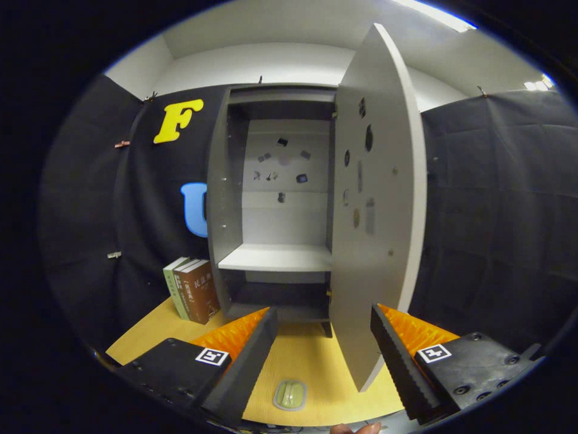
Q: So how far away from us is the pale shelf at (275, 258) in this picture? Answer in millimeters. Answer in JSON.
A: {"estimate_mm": 599}
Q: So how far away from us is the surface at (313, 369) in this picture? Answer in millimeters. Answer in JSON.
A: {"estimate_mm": 396}
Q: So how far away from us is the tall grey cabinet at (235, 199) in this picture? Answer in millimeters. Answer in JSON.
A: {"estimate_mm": 715}
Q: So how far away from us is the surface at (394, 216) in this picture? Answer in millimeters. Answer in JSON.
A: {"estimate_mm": 187}
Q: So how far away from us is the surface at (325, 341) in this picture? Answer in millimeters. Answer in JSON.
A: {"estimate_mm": 535}
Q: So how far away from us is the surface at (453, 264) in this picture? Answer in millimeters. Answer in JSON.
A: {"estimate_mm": 826}
